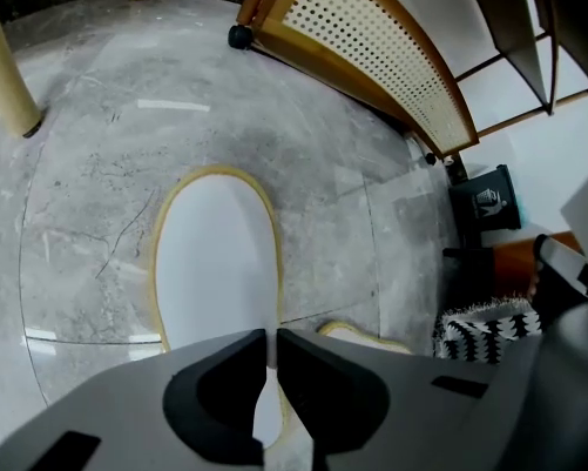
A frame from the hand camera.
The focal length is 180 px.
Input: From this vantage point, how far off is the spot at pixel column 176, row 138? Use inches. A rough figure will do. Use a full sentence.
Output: The spot at pixel column 176, row 138 is at a depth of 5 in.
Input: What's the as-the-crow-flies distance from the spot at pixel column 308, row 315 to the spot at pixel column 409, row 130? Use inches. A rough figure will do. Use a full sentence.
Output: Going straight from the spot at pixel column 308, row 315 to the spot at pixel column 409, row 130 covers 22 in.
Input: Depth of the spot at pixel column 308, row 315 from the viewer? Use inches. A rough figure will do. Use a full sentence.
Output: Measured from the camera, the spot at pixel column 308, row 315 is 7 in away.
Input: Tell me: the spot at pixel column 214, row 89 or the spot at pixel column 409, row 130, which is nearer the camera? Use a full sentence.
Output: Of the spot at pixel column 214, row 89 and the spot at pixel column 409, row 130, the lower depth value goes to the spot at pixel column 214, row 89.
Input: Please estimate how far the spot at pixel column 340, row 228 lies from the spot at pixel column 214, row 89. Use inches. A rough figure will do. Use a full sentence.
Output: The straight-line distance between the spot at pixel column 340, row 228 and the spot at pixel column 214, row 89 is 9 in.
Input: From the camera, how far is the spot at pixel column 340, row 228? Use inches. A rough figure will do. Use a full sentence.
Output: The depth of the spot at pixel column 340, row 228 is 9 in.
